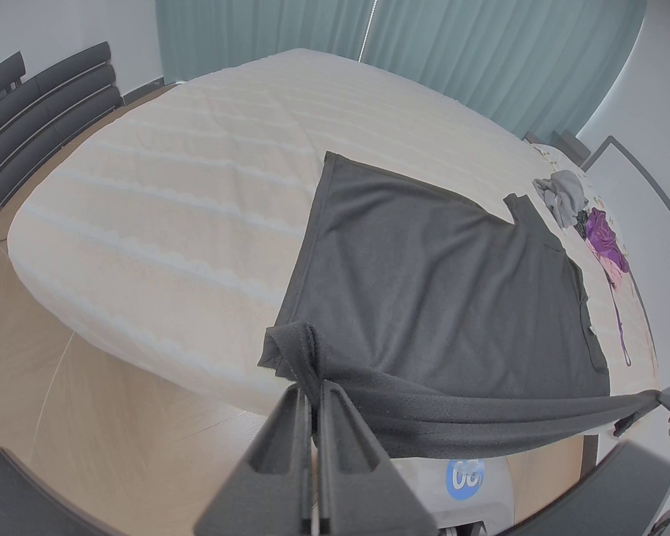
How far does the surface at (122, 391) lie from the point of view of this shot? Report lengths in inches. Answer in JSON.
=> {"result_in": 15.3}
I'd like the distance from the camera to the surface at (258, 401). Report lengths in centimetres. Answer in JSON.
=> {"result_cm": 16.9}
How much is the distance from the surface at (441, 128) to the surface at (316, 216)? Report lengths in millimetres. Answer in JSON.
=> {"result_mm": 589}
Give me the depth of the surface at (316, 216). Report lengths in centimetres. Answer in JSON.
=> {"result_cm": 25.3}
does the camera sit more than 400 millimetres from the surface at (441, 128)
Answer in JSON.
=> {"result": true}
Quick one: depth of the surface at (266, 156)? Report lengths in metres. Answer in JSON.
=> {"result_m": 0.297}
